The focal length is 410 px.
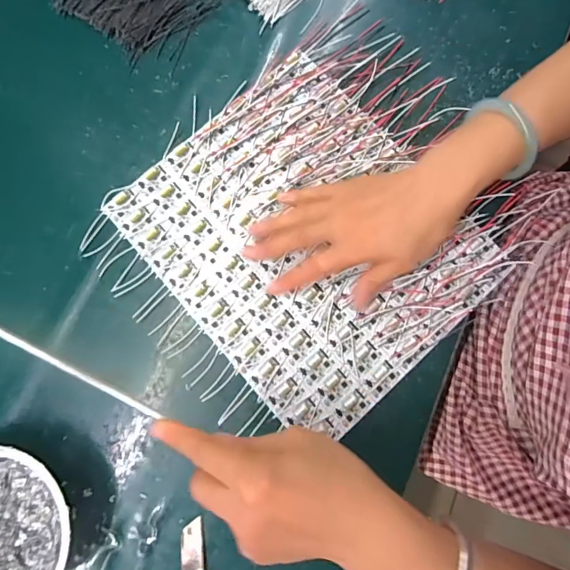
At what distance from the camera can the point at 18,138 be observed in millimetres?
389

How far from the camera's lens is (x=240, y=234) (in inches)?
14.75

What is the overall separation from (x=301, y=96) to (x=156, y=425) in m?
0.303

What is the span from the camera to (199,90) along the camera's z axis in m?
0.389

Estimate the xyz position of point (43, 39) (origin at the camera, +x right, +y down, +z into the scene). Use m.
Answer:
(-0.235, -0.242, 0.395)

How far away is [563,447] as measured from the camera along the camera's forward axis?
0.267 metres

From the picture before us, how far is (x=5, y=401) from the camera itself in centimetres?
37.8

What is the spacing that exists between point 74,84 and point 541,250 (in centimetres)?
48.8

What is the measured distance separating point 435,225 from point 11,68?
42.1 centimetres

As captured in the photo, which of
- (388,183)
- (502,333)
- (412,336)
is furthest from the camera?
(502,333)

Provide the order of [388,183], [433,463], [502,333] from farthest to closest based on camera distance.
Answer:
1. [433,463]
2. [502,333]
3. [388,183]

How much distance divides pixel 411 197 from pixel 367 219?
1.53 inches

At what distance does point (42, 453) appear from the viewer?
373mm

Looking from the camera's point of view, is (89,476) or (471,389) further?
(471,389)

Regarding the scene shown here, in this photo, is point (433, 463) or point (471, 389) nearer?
point (471, 389)

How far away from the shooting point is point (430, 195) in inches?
12.31

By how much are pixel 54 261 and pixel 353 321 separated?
271 mm

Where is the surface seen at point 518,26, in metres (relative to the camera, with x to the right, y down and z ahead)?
(0.234, -0.259, 0.376)

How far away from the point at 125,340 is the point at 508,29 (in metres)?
0.469

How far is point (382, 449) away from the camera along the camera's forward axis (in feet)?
1.202

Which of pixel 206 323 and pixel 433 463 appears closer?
pixel 206 323

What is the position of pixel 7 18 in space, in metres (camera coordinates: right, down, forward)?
(-0.270, -0.262, 0.395)

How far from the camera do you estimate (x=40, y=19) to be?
39.5 centimetres
